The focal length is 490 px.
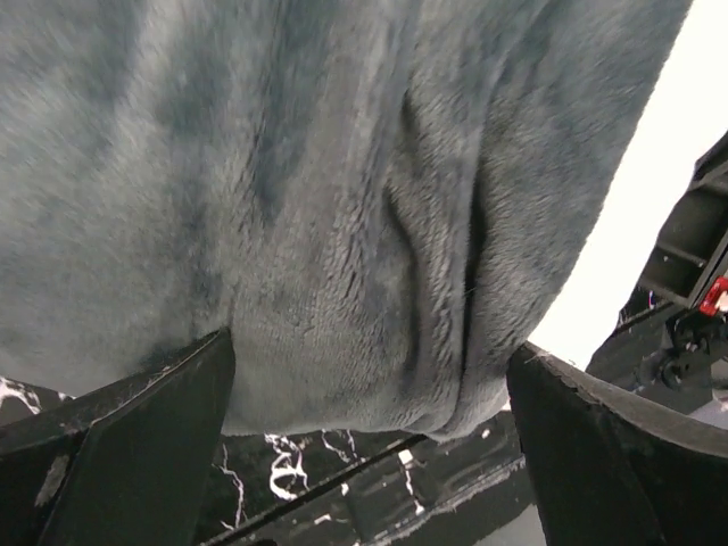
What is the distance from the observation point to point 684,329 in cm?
47.2

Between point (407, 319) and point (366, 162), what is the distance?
0.044m

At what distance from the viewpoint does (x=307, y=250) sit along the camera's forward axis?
0.127 m

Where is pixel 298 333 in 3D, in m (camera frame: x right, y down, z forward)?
(-0.018, 0.017, 0.136)

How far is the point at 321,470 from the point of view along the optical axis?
0.366 m

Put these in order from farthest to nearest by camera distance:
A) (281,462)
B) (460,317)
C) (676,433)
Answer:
1. (281,462)
2. (460,317)
3. (676,433)

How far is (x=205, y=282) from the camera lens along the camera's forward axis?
13.5cm

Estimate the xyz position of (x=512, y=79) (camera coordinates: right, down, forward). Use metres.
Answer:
(0.035, -0.045, 0.114)

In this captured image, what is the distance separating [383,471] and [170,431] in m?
0.316

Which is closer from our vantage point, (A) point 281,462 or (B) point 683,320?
(A) point 281,462

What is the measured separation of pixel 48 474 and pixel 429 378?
94mm

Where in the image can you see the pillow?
[663,171]

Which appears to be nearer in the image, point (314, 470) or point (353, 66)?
point (353, 66)

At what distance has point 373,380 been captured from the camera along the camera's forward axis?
141 millimetres

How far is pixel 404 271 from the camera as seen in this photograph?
13.0cm

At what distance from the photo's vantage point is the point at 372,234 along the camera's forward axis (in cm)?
12.4

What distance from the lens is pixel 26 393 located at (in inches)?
11.41

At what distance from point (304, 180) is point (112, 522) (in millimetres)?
81
